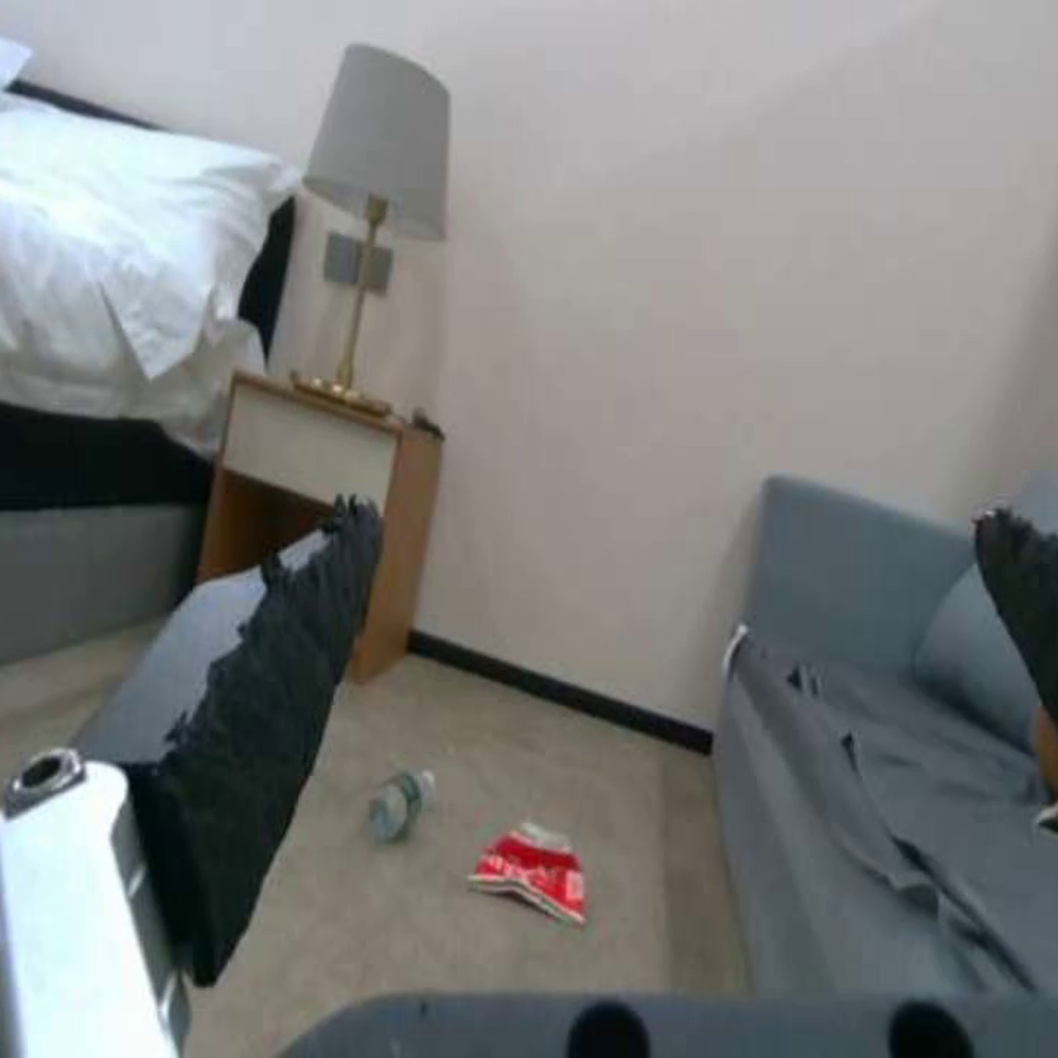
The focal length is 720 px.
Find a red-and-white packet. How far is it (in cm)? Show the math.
Location: (529, 864)
Endpoints: (487, 849), (584, 885)
Size in pixels = sqrt((584 - 487)^2 + (885 - 849)^2) = 103 px
Real size ≈ 14.9 cm
Depth = focal length * real size / size in pixels = 720 * 14.9 / 103 = 104.2 cm
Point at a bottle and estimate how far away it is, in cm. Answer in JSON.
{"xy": [407, 791], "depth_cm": 108.2}
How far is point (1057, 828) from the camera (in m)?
0.774
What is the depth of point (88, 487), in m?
1.319
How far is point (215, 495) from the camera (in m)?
1.581
